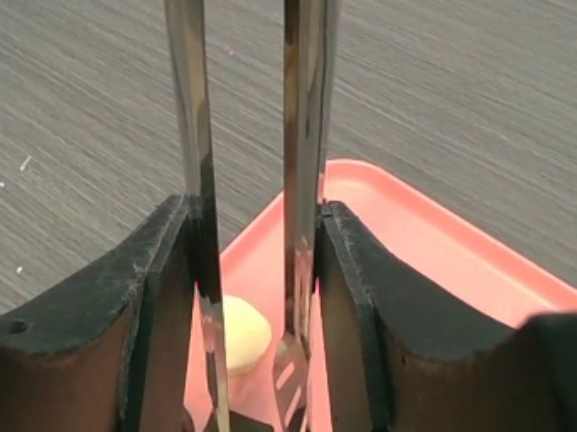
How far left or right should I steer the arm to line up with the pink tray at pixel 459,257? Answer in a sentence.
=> I need to move sideways to line up with the pink tray at pixel 459,257, and the move is 9.9 cm to the right.
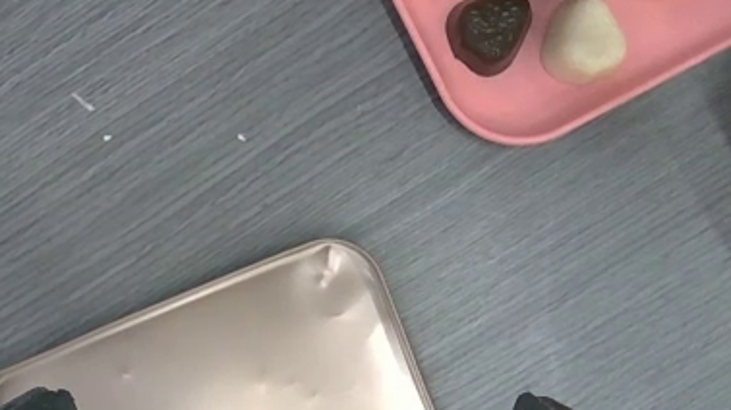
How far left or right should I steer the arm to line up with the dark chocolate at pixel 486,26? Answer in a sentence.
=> I need to move sideways to line up with the dark chocolate at pixel 486,26, and the move is 7.1 cm to the right.
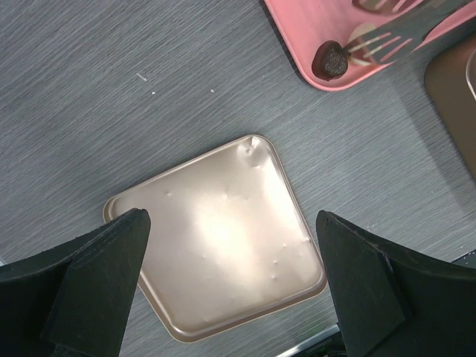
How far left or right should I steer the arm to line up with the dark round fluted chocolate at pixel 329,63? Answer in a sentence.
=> I need to move sideways to line up with the dark round fluted chocolate at pixel 329,63, and the move is 8.3 cm to the right.
